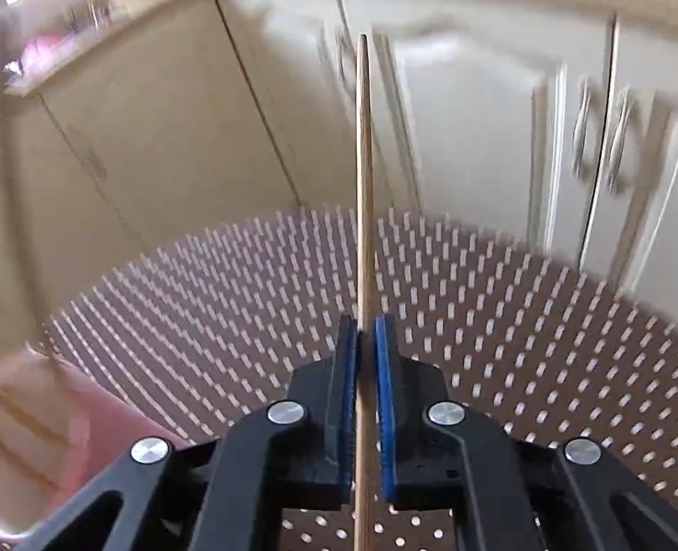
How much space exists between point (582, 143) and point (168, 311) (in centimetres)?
47.4

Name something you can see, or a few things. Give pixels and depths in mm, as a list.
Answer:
- desk (611, 349): 197 mm

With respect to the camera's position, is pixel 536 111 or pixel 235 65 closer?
pixel 536 111

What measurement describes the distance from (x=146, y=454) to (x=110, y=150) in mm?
920

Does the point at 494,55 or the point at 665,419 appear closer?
the point at 665,419

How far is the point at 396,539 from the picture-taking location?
0.177 m

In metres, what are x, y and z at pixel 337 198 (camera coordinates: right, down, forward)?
(-0.003, -0.191, 1.081)

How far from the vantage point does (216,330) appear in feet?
0.914

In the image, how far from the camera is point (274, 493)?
69 millimetres

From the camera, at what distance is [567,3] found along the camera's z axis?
0.334 m

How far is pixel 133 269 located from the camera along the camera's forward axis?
0.341 m

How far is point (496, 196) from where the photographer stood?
0.651 meters

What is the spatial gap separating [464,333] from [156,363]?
7.77 inches

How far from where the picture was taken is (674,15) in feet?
0.827

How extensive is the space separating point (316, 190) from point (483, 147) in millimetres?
608

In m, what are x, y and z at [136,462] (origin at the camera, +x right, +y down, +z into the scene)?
(-0.037, 0.035, 0.069)

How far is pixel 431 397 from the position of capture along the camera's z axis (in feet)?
0.295

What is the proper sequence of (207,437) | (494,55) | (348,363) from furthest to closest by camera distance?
1. (494,55)
2. (207,437)
3. (348,363)
